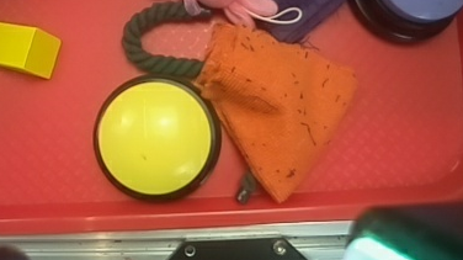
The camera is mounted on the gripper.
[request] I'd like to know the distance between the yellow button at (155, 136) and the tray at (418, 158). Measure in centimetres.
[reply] Best guess: 19.4 centimetres.
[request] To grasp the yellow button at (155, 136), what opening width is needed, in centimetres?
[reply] Maybe 8.2 centimetres.
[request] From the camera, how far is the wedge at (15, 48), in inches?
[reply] I'd say 10.6 inches.
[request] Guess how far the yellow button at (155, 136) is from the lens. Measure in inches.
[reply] Approximately 10.0 inches.
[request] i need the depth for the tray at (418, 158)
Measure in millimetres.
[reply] Depth: 295 millimetres.
